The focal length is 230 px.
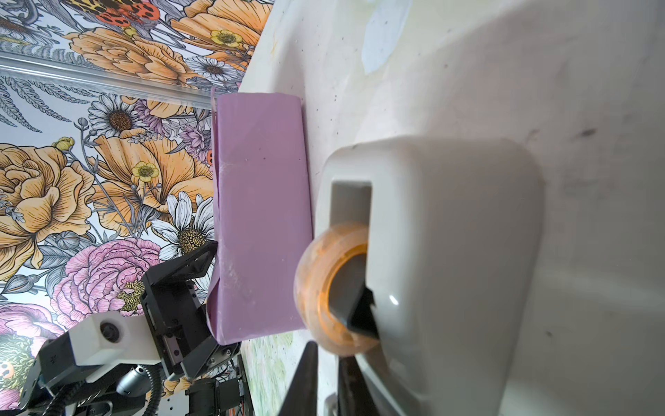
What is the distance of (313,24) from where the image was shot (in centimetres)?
20.0

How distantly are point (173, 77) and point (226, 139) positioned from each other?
0.656 metres

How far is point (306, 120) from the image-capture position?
0.220m

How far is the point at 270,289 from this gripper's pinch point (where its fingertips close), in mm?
97

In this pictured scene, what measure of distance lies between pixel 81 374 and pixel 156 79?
2.494 ft

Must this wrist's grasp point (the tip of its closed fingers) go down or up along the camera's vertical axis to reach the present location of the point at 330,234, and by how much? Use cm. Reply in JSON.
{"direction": "up", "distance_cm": 4.6}

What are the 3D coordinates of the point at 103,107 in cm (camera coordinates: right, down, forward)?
(-63.9, -30.5, 66.7)

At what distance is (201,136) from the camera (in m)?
0.787

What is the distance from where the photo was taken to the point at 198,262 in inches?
11.77

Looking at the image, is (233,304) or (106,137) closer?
(233,304)

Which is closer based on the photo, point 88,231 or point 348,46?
point 348,46

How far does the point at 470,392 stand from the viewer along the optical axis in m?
0.072

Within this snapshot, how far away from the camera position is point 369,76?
5.44 inches

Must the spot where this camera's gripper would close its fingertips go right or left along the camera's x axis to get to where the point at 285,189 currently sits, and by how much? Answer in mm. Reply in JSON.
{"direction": "left", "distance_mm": 35}

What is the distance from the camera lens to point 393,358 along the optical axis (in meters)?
0.068

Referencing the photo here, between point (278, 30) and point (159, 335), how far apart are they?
14.02 inches

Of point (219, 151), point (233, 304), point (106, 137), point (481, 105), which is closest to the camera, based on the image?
point (481, 105)

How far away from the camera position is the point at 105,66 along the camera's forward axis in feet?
1.990

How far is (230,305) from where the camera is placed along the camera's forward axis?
0.171 m

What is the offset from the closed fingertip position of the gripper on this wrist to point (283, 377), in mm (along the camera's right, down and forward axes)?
(-57, 148, 221)

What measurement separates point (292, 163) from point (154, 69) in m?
0.663

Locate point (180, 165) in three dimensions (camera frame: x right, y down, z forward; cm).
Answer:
(-48.4, -17.1, 77.1)

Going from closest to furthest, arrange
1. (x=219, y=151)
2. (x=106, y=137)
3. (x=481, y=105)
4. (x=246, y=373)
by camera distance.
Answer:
(x=481, y=105)
(x=219, y=151)
(x=246, y=373)
(x=106, y=137)

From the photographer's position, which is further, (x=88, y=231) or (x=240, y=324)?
(x=88, y=231)

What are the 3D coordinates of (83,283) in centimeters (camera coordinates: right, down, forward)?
(-73.0, 17.3, 69.7)

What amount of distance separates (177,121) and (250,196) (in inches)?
29.58

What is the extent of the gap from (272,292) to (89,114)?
853mm
